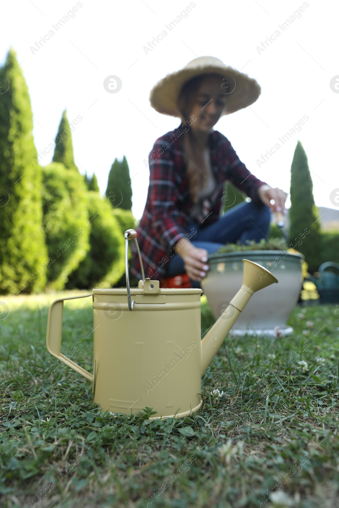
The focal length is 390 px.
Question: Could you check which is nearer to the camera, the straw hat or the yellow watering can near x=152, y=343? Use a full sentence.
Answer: Of the straw hat and the yellow watering can near x=152, y=343, the lower depth value goes to the yellow watering can.

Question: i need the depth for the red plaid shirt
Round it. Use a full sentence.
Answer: From where the picture was taken, the red plaid shirt is about 1.4 m away.

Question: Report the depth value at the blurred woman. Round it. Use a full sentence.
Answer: In this image, the depth of the blurred woman is roughly 1.4 m.

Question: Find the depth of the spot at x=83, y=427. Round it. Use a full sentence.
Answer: In this image, the depth of the spot at x=83, y=427 is roughly 0.7 m.

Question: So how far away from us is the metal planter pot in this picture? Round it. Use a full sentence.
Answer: Looking through the camera, the metal planter pot is about 1.1 m away.

